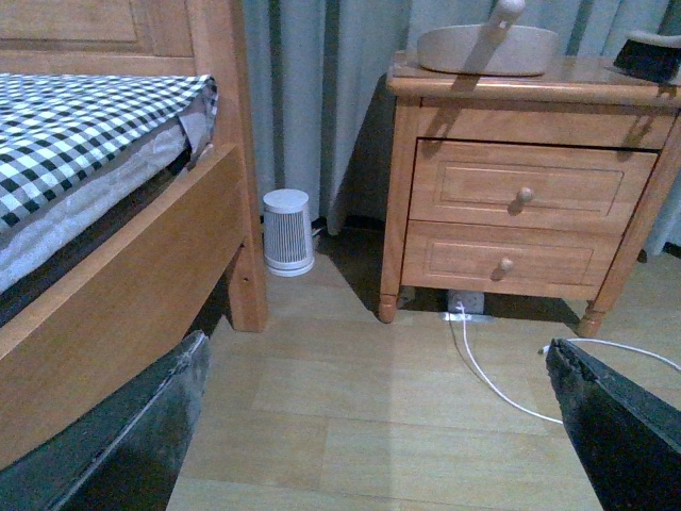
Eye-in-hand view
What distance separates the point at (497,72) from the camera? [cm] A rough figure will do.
65 cm
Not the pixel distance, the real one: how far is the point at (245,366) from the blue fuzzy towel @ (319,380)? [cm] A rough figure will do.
not in the image
